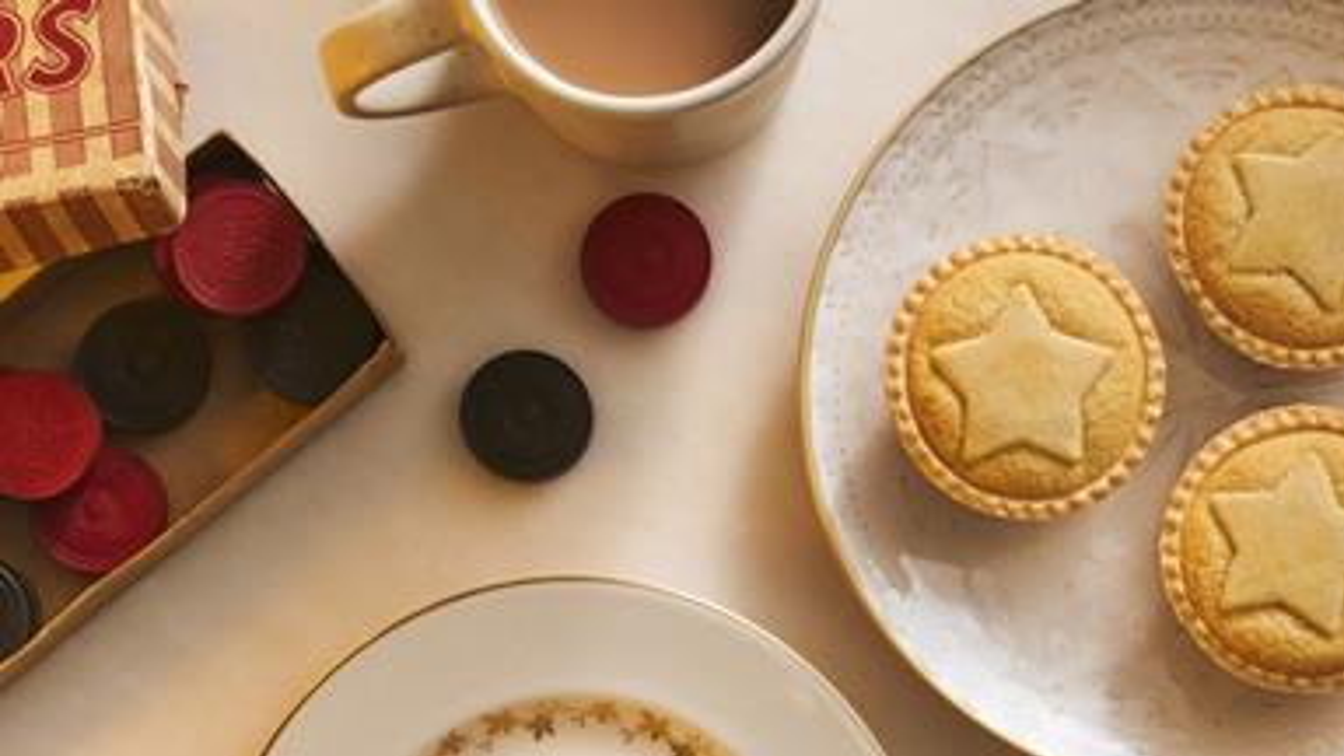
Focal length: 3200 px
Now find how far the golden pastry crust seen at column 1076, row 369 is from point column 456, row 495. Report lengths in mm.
149
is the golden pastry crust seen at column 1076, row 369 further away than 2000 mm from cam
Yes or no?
No.
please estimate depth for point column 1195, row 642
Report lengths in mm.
739
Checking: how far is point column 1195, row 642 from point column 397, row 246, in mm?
209
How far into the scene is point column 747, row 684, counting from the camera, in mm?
733
